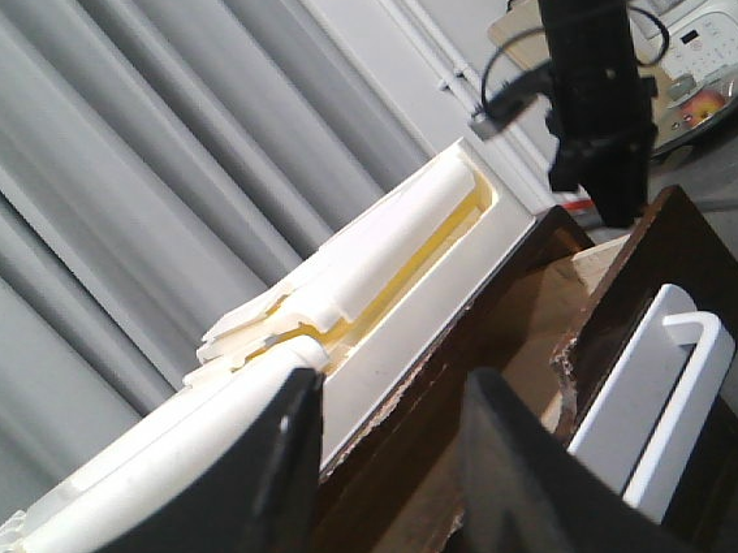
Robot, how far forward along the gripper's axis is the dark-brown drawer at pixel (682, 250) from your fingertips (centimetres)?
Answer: 20.4 cm.
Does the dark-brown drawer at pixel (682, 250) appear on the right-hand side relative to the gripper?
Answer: Yes.
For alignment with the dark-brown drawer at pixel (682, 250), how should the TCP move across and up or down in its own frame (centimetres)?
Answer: 15.1 cm to the right, then 5.2 cm down.
